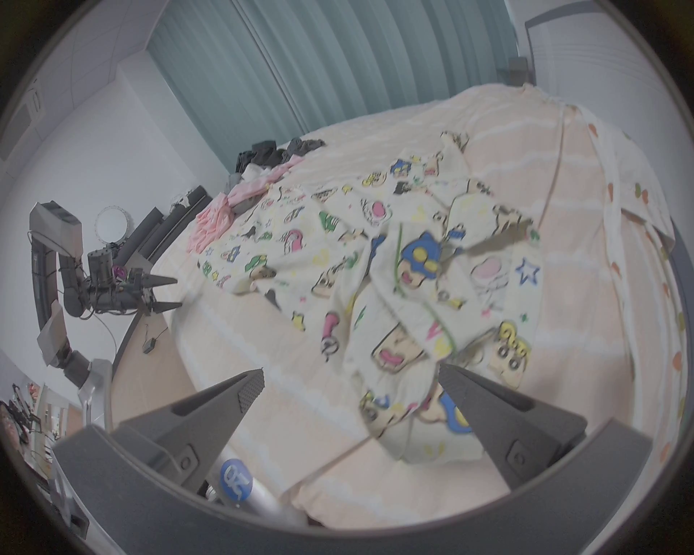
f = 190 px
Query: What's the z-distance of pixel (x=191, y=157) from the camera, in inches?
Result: The camera is 67.7 inches from pixel (x=191, y=157).
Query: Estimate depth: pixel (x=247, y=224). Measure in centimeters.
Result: Looks like 40.9 centimeters.
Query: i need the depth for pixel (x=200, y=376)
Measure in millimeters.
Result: That's 212 millimeters.
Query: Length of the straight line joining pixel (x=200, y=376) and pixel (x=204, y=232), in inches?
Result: roughly 21.4 inches
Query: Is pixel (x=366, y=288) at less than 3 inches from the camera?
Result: no
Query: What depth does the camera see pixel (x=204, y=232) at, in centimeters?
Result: Around 55.7 centimeters.
